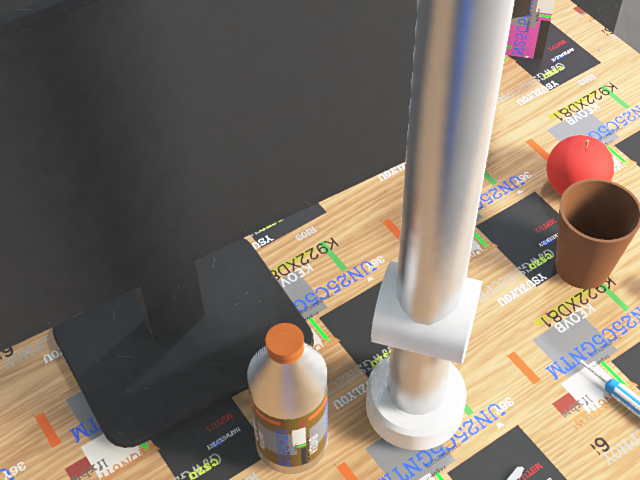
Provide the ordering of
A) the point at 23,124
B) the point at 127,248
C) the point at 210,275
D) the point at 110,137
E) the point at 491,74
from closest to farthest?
the point at 491,74, the point at 23,124, the point at 110,137, the point at 127,248, the point at 210,275

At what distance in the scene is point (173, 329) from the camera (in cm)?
100.7

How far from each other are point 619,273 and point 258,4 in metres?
0.509

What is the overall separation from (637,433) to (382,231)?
0.327 meters

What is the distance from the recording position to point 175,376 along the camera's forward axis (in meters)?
0.977

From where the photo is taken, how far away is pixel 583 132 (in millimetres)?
1178

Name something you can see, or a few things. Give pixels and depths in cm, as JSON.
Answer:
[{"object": "cup", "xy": [598, 220], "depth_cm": 104.5}, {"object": "monitor", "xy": [179, 179], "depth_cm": 84.0}]

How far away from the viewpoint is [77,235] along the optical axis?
0.822 metres

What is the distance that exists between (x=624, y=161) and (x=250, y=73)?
53.0 centimetres

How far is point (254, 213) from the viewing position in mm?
927

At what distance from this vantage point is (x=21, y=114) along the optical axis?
27.78 inches

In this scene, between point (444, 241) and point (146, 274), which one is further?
point (146, 274)

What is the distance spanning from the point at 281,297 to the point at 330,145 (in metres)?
0.188

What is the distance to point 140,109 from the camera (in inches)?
30.00

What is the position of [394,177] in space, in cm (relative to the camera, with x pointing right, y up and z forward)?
(8.2, 6.9, 113.9)

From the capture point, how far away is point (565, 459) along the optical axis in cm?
93.3

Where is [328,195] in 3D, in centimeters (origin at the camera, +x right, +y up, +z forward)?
(0.8, 4.2, 97.1)

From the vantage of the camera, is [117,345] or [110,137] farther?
[117,345]
